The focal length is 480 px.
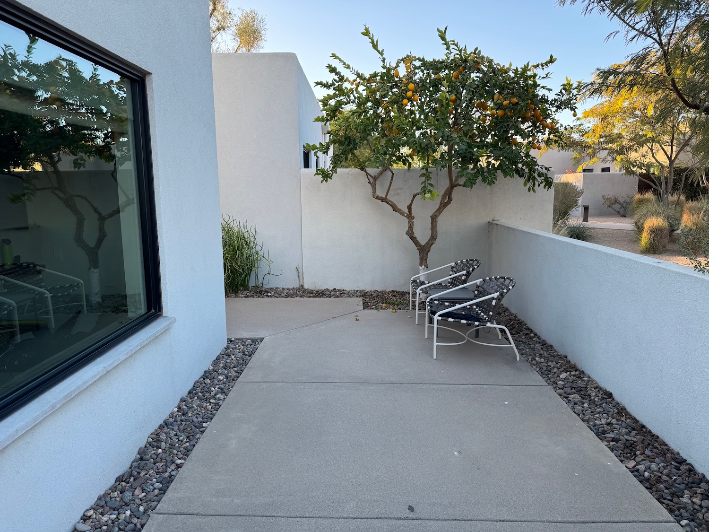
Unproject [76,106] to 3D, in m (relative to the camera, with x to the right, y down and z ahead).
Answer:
(-1.50, -0.86, 2.59)

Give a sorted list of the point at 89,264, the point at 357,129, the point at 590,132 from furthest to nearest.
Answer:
the point at 590,132 > the point at 357,129 > the point at 89,264

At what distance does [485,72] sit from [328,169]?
2405mm

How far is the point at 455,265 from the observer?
18.6 ft

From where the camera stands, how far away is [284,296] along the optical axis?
7.06 metres

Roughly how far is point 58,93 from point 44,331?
1195mm

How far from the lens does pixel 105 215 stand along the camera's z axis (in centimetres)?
285

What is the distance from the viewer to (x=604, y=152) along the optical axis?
23.1 meters

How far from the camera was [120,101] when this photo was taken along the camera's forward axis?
2982mm

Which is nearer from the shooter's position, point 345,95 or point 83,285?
point 83,285

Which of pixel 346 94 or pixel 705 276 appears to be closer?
pixel 705 276

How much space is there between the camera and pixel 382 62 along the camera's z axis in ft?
19.3

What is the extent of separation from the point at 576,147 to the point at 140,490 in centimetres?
1658

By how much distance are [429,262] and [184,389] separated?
4518mm

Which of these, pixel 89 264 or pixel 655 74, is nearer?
pixel 89 264

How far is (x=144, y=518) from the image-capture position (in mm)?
2309

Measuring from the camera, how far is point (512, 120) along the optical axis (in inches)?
228

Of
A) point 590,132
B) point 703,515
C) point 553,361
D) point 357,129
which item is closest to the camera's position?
point 703,515

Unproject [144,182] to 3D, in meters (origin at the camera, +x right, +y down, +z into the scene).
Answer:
(-1.39, -0.56, 3.19)

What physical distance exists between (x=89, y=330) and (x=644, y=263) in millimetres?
3401

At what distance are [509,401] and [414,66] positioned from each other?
420cm

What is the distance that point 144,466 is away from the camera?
2.75m

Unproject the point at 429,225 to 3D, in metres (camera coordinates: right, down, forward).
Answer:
(1.13, -0.61, 7.22)
